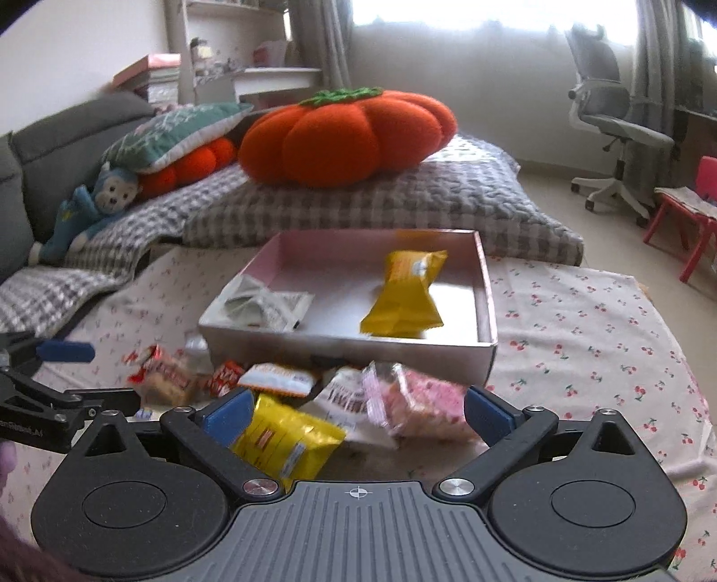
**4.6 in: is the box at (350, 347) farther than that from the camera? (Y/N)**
Y

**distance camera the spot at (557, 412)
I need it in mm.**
It's 216 mm away.

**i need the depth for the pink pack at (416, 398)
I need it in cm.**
The pink pack at (416, 398) sits about 18.5 cm away.

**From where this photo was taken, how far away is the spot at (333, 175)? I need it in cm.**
43.1 cm from the camera.

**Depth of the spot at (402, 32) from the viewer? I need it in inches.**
I'd estimate 61.7 in.

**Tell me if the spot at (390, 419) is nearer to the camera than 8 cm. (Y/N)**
N

